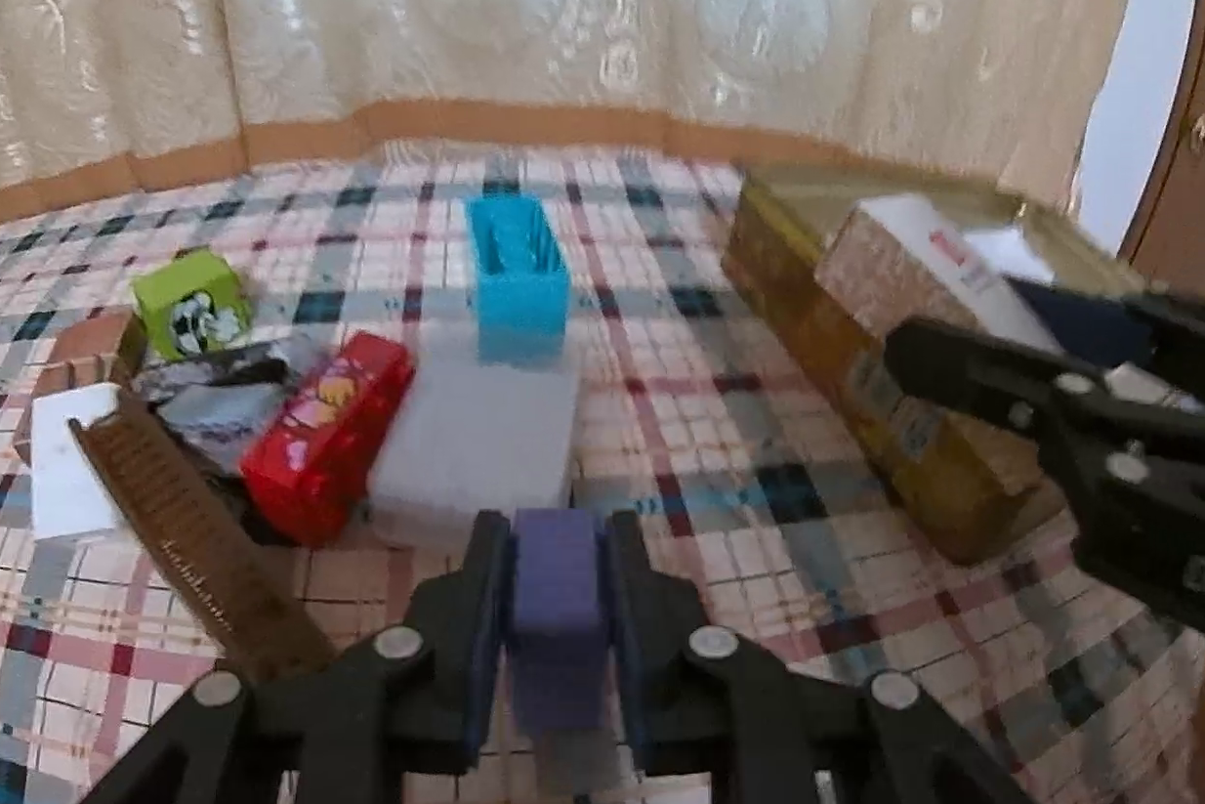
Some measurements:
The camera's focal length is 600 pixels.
Q1. Tracing a straight line with your finger from the purple block at pixel [557, 611] toward the brown comb, do you move left or right?
A1. left

Q2. If the white card at pixel [71, 464] got shoved toward the purple block at pixel [557, 611], would it move to the right from the camera's view?
A2. yes

Q3. Should a rope on the white card at pixel [71, 464] be pulled rightwards to centre it in the frame?
A3. yes

